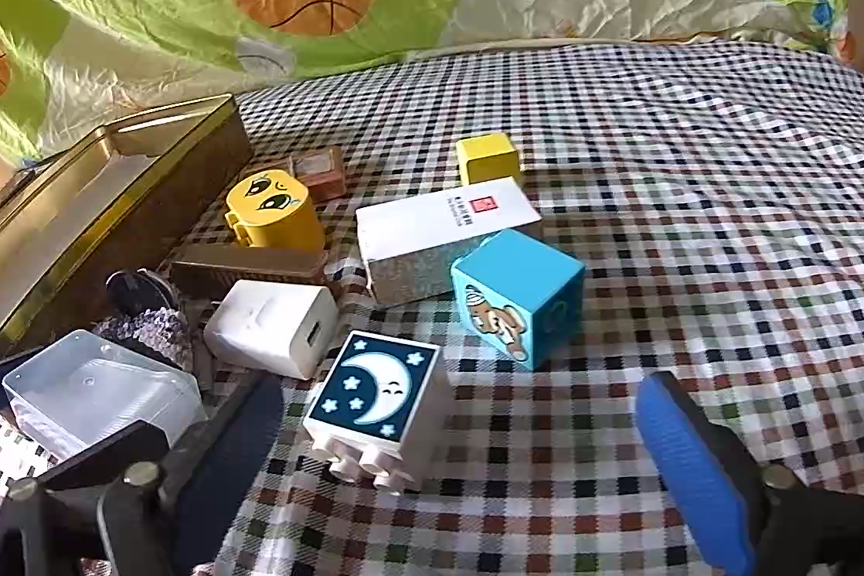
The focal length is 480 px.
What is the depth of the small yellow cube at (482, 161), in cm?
25.2
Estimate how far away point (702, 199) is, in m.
0.23
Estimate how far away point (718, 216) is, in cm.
22.1
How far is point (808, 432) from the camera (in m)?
0.12
